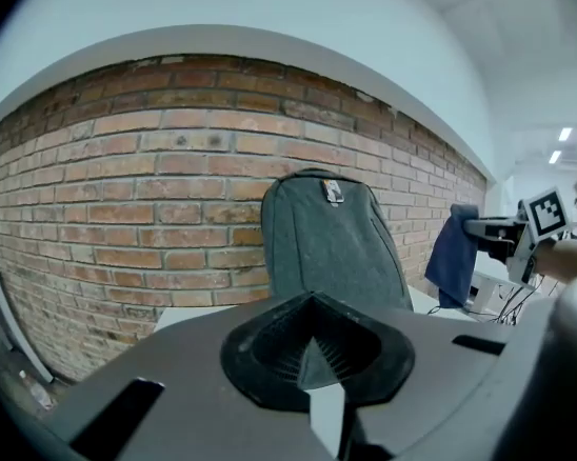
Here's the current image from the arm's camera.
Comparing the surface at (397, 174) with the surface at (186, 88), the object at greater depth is the surface at (397, 174).
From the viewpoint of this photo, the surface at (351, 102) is 394mm away.
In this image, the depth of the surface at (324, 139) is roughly 405mm.
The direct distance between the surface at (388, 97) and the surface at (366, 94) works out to 86mm.
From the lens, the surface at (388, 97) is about 346mm away.
